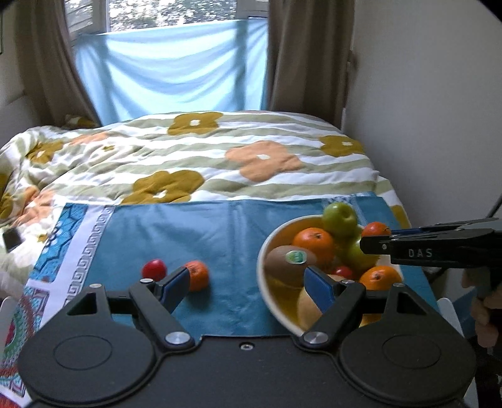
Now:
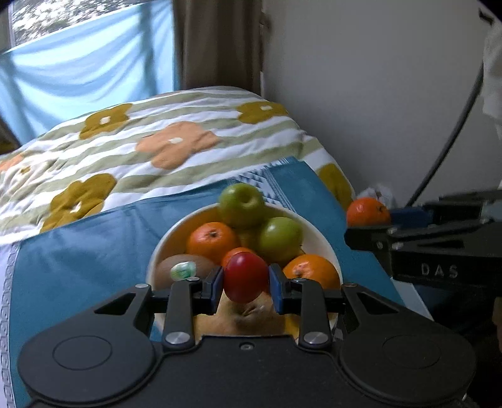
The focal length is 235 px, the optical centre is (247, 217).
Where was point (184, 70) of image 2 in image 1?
[273, 92]
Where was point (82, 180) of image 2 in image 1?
[170, 172]
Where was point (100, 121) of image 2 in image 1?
[190, 123]
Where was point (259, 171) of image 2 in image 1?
[347, 198]
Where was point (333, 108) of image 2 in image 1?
[405, 154]
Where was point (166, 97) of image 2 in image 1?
[255, 114]
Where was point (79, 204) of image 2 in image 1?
[164, 192]
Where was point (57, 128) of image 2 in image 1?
[144, 118]
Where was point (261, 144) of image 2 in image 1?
[340, 177]
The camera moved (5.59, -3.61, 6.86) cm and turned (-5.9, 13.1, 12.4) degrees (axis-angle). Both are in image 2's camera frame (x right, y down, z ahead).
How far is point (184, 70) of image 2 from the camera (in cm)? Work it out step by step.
Match in image 1: (273, 92)
Lens distortion: too large to triangulate
Depth by eye: about 113.3 cm
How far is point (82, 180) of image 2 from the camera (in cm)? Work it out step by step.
Match in image 1: (170, 172)
Lens distortion: too large to triangulate
Depth by eye: about 62.0 cm
